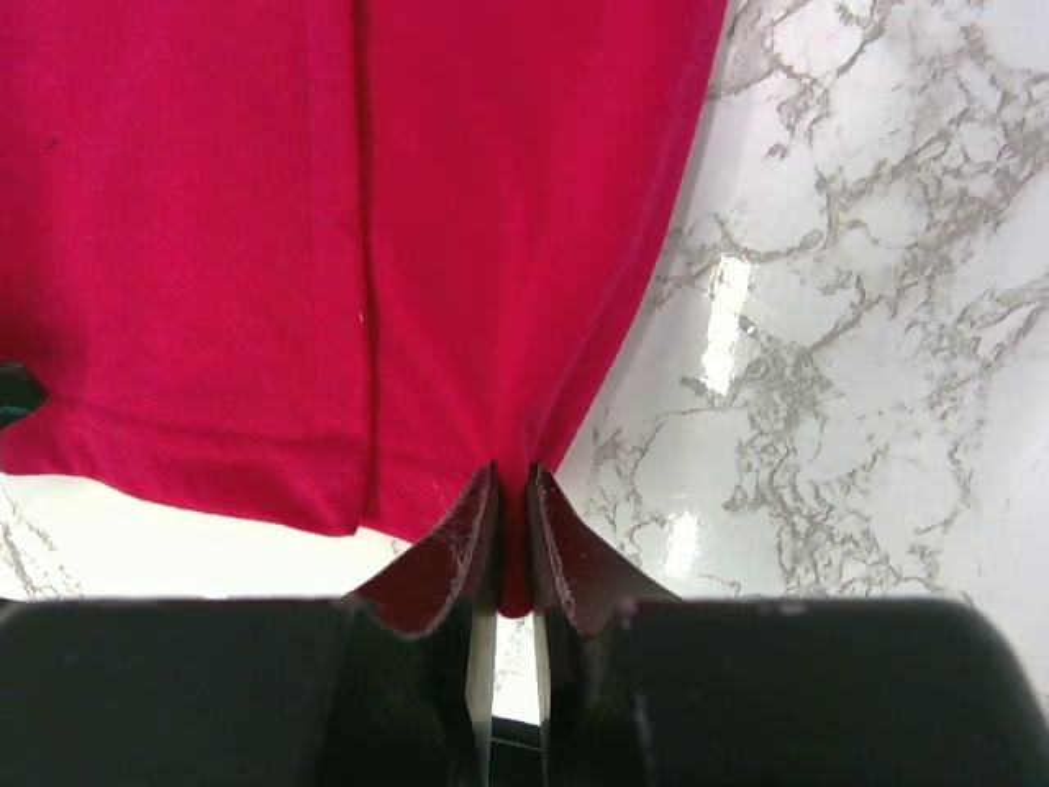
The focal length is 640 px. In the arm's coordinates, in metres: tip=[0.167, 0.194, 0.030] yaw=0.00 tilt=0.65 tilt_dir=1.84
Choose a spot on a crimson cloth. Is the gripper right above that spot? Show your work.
Crimson cloth: pixel (330, 250)
Going straight down, the gripper lands at: (513, 484)
Gap right in the image ≈ -0.048 m
Gap up in the image ≈ 0.054 m
Image right, in the arm's axes = (cos(yaw), sin(yaw)) = (cos(0.00), sin(0.00)) = (1.000, 0.000)
Image up, in the arm's axes = (-sin(yaw), cos(yaw)) = (0.000, 1.000)
Move = gap right × image right + gap up × image up = -0.048 × (1.000, 0.000) + 0.054 × (0.000, 1.000) = (-0.048, 0.054) m
New position = tip + move = (0.167, 0.194) + (-0.048, 0.054) = (0.119, 0.248) m
Distance to move = √((-0.048)² + 0.054²) = 0.072 m
Lined up (within 0.02 m)? 0.072 ≥ 0.02, so no
